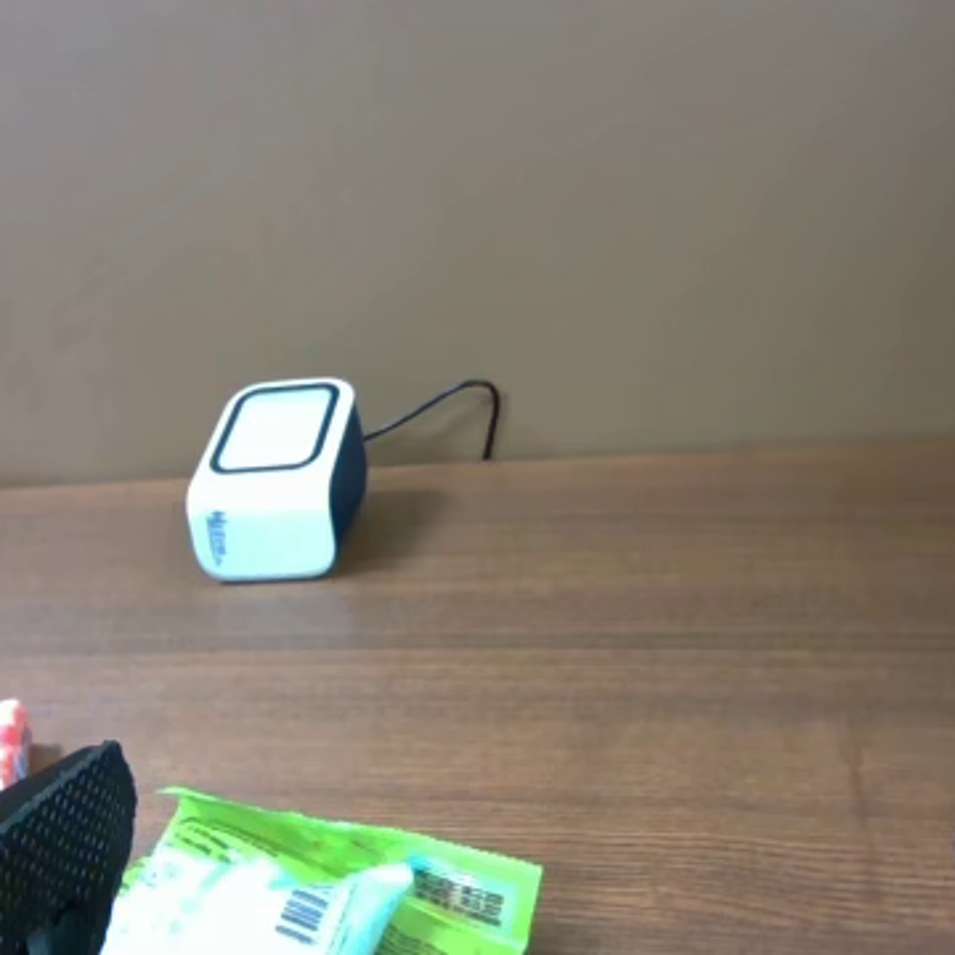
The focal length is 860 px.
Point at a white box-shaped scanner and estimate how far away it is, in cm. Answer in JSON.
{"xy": [279, 476], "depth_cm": 50.2}
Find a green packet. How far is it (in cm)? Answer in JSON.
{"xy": [462, 916], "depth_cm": 26.5}
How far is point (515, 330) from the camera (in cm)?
60.2
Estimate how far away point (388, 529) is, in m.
0.56
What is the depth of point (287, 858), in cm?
27.8
